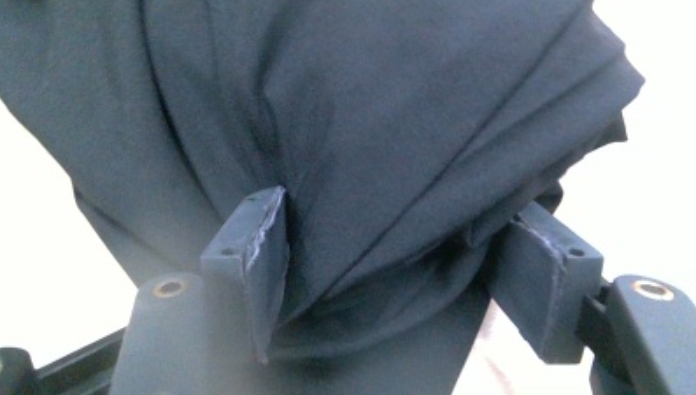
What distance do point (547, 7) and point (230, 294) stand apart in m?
0.076

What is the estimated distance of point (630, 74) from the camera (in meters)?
0.071

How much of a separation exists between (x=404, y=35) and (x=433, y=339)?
72 millimetres

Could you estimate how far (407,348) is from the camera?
9.4cm

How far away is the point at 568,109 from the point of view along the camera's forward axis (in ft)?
0.235

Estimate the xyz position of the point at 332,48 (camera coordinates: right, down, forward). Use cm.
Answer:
(-0.3, -3.3, 8.3)

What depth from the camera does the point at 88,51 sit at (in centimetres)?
12.5

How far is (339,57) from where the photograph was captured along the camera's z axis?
0.082 m

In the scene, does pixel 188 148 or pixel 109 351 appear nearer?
pixel 109 351

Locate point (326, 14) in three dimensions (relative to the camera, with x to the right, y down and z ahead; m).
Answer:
(-0.005, -0.041, 0.085)

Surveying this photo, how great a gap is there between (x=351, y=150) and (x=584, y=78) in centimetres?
4.6

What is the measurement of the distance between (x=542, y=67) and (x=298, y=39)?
0.052 m

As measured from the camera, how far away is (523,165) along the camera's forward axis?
2.82 inches

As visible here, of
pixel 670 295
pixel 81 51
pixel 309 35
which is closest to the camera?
pixel 670 295

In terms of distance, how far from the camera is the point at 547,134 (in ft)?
0.235

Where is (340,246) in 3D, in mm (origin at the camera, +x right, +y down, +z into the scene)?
(-1, 10, 82)

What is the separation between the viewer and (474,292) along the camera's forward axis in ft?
0.322

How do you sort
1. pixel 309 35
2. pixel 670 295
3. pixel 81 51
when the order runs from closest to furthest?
pixel 670 295 → pixel 309 35 → pixel 81 51

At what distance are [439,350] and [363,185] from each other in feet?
0.159

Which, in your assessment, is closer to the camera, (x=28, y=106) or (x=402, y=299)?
(x=402, y=299)

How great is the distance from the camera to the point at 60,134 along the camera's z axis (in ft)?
0.409

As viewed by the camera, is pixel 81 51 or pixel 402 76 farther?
pixel 81 51
